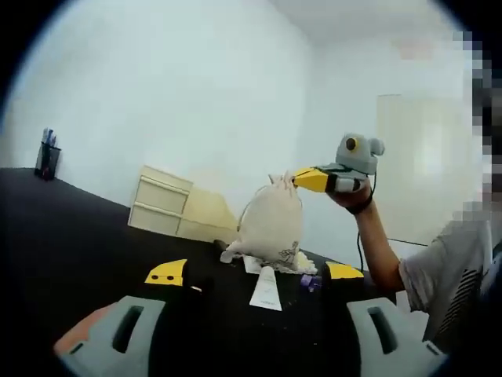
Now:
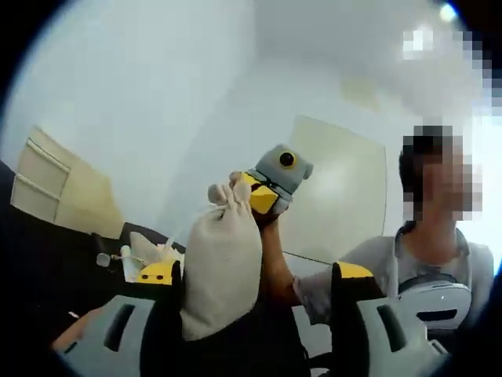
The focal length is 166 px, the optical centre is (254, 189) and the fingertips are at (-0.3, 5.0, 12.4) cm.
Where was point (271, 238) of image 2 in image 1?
[369, 222]
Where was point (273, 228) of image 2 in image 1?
[371, 212]
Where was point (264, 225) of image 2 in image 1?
[359, 210]
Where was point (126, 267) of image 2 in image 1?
[246, 262]
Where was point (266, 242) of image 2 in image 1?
[365, 226]
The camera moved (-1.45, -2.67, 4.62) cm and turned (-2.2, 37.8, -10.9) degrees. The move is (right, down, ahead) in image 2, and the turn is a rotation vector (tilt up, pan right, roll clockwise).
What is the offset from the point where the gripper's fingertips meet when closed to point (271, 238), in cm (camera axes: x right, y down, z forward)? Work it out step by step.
Same point in image 1: (369, 222)
Lens distortion: too large to triangulate
Estimated depth ≈ 33.2 cm
Right of the camera ≈ 3.5 cm
Down from the camera ≈ 10.2 cm
From the fingertips = (right, down, depth) - fingertips = (3.5, 10.2, 33.2) - (-0.3, 5.0, 12.4) = (3.8, 5.2, 20.8) cm
If I closed now, would that point be between the fingertips? no
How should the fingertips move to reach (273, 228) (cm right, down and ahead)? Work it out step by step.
Same point in image 1: (371, 212)
Lens distortion: too large to triangulate
Estimated depth ≈ 33.2 cm
Right of the camera ≈ 3.9 cm
Down from the camera ≈ 8.0 cm
From the fingertips = (right, down, depth) - fingertips = (3.9, 8.0, 33.2) - (-0.3, 5.0, 12.4) = (4.2, 3.0, 20.8) cm
If I closed now, would that point be between the fingertips? no
